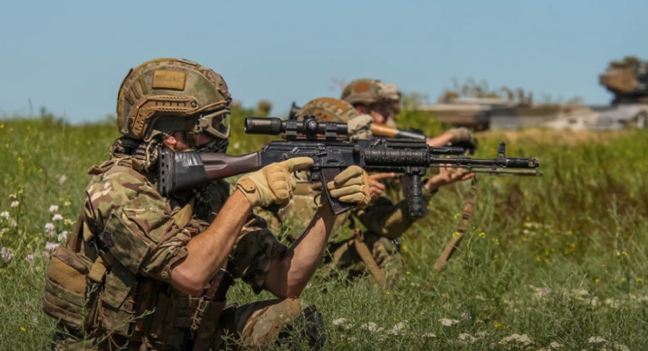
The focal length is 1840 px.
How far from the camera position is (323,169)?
9.06m

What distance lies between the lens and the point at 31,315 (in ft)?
31.0

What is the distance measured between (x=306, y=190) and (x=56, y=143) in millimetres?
4889

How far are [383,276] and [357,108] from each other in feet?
9.99

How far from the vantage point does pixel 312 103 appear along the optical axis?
44.7ft

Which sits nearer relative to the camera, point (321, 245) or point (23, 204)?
point (321, 245)

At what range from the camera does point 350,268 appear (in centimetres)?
1237

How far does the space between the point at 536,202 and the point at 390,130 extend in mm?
3086

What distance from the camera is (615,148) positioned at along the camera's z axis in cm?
2763

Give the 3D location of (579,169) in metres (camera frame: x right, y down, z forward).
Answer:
(2.61, -0.06, 18.82)

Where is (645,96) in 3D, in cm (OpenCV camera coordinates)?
(820, -202, 4697)

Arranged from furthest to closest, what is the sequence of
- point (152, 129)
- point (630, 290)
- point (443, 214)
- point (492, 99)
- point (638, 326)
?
point (492, 99) > point (443, 214) > point (630, 290) > point (638, 326) > point (152, 129)

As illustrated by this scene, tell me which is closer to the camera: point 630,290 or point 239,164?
point 239,164

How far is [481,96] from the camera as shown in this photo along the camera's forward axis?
1819 inches

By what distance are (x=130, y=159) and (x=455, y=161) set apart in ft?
6.30

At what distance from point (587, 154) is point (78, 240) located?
612 inches

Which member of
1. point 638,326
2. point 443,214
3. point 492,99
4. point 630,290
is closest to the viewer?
point 638,326

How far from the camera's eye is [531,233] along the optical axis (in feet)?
51.9

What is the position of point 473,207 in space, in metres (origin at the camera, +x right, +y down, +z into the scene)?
(1.26, 0.27, 15.57)

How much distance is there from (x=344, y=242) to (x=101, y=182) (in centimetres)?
582

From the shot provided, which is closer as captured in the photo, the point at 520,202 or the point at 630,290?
the point at 630,290

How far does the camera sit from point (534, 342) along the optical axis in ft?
33.5

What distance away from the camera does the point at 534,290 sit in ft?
44.1
